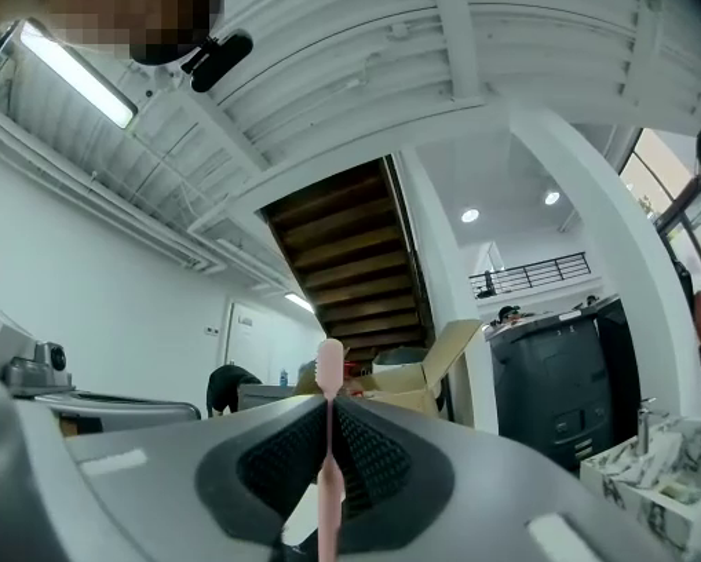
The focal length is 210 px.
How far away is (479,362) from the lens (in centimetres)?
72.1

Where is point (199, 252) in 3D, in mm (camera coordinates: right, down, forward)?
(-1730, -353, 2052)

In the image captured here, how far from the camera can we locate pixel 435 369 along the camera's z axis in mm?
654

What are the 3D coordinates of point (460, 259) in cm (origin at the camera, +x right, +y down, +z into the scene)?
(51.6, -10.5, 92.8)

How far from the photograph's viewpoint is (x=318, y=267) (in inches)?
88.67

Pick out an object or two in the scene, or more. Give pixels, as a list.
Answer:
- toothbrush [329, 481]

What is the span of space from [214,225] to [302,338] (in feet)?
8.757

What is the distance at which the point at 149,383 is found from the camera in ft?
4.860

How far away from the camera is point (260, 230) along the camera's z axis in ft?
6.546

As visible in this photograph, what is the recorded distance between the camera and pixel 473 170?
12.192 feet

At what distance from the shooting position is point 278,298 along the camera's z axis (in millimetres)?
3641

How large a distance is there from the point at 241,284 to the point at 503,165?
17.840 ft

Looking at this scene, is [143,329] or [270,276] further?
[270,276]

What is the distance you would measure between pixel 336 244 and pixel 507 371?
5.695 feet

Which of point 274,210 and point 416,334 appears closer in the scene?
point 274,210

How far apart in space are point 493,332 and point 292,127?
1.894 m

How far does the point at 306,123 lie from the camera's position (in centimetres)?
134.9

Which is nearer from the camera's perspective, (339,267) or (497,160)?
(339,267)
